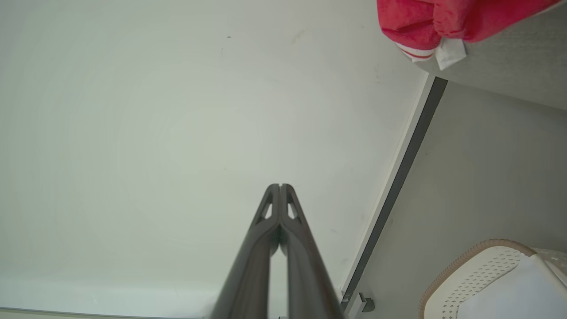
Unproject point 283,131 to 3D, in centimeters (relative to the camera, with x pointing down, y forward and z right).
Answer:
(-13.0, 62.7, -0.2)

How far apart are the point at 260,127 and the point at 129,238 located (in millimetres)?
659

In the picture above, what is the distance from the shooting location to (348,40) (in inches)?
20.35

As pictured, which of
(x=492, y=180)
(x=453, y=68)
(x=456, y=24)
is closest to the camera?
(x=456, y=24)

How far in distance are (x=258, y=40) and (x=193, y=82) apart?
0.191 metres

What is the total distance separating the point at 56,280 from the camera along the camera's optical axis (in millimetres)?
906

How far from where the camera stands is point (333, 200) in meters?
0.767

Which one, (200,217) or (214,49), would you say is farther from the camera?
(200,217)

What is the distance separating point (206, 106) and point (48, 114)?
1.395ft

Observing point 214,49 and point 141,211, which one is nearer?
point 214,49

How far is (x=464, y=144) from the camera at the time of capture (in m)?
0.527

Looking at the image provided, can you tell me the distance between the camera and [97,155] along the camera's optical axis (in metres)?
0.623

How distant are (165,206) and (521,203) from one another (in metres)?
0.929

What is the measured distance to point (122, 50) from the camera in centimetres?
49.5

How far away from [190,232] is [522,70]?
2.938 ft

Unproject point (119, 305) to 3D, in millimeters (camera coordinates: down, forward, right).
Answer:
(639, 1032, -809)

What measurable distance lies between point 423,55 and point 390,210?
0.689 meters

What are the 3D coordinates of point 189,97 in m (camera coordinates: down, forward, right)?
(-0.207, 0.563, -0.246)

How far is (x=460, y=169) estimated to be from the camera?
0.536 metres

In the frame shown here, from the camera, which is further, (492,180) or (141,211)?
(141,211)

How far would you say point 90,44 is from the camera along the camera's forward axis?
48.1 cm

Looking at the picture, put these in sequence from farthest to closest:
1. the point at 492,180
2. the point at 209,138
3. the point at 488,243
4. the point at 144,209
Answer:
the point at 144,209, the point at 209,138, the point at 492,180, the point at 488,243

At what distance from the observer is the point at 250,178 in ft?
2.304
